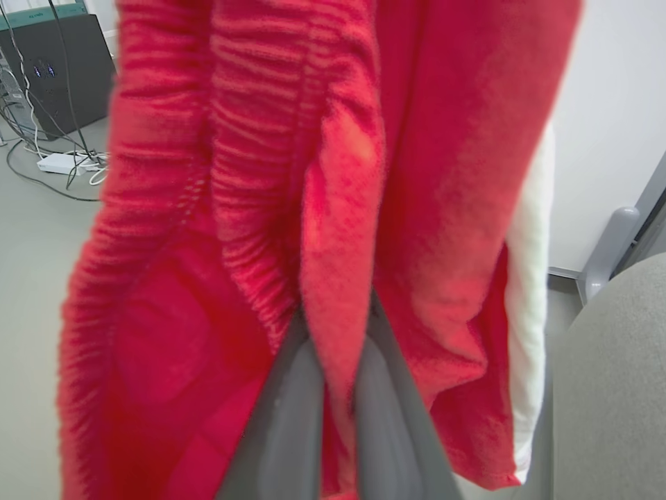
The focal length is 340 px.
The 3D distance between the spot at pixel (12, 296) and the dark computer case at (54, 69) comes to one hundred eleven centimetres.
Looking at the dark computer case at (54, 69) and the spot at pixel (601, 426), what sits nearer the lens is the spot at pixel (601, 426).
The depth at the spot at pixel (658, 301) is thirty centimetres.
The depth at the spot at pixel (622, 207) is fifty-five centimetres.
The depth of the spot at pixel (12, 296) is seventy-nine centimetres.
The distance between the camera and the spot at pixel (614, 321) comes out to thirty-four centimetres.
